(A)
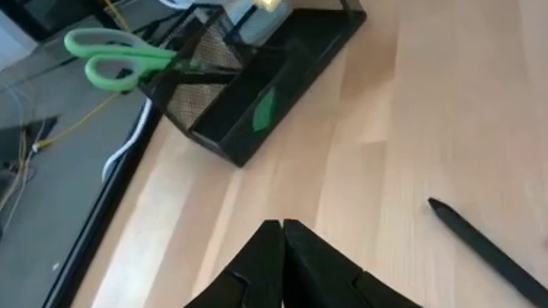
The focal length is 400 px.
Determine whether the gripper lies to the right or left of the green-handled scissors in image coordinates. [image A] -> Right.
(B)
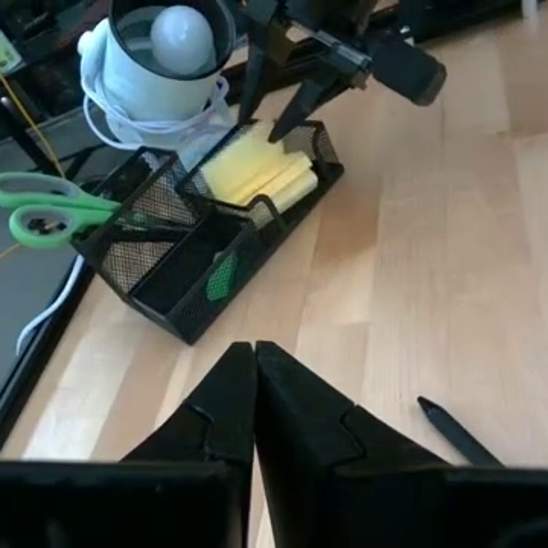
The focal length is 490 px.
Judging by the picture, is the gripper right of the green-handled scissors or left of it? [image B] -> Right.
